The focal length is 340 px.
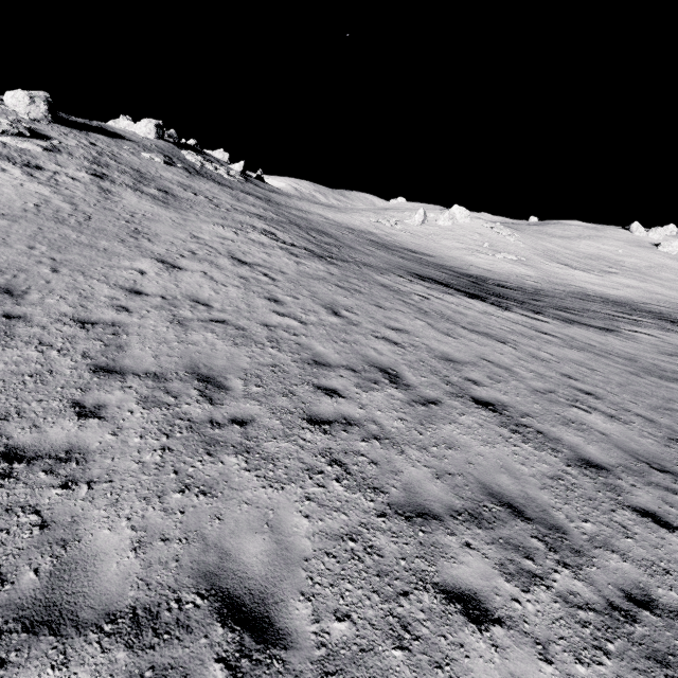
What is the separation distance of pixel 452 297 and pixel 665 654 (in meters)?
15.3

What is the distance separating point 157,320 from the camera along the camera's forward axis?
8352mm

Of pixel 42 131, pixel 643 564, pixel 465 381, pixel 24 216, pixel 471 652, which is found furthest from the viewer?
pixel 42 131

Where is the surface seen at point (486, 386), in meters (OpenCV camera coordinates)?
(3.82, 1.22, 8.77)

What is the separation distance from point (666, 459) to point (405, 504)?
258 inches

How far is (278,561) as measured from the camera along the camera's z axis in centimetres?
374

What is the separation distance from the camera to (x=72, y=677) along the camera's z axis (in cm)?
265

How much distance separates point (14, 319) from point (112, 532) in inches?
240

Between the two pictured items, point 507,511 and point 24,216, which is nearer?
point 507,511

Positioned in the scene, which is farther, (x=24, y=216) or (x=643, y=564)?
(x=24, y=216)

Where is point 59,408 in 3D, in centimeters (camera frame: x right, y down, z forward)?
(-426, 106, 517)

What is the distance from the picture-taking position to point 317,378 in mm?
7398

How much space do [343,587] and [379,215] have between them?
5283cm

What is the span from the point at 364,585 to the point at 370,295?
38.2 feet

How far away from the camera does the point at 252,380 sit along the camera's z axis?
6.83m

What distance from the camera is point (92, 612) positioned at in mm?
3035

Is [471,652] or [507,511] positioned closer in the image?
[471,652]

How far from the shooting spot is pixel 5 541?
3.41 meters

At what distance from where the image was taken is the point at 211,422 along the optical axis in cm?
553

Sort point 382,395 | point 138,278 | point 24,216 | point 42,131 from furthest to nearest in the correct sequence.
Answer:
1. point 42,131
2. point 24,216
3. point 138,278
4. point 382,395

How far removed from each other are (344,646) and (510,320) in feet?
50.7

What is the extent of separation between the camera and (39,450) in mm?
4430

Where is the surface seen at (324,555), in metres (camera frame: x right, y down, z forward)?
(-0.16, 2.49, 3.90)
